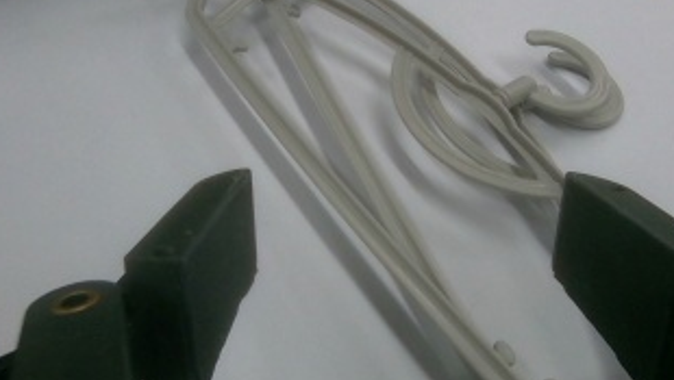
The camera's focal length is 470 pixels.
### Which one is closer to the lens, pixel (575, 38) or pixel (470, 263), in this image? Use a full sentence.
Weighing pixel (575, 38) against pixel (470, 263) for camera distance, the nearer is pixel (470, 263).

### Estimate depth: pixel (194, 361). Answer in m. Use a full sentence.
The range from the camera to pixel (194, 361) is 0.072 metres.

### Along the viewing direction, how far away is pixel (329, 259)? Answer in m. Use a full sentence.
The camera sees pixel (329, 259) at a depth of 0.221 metres.

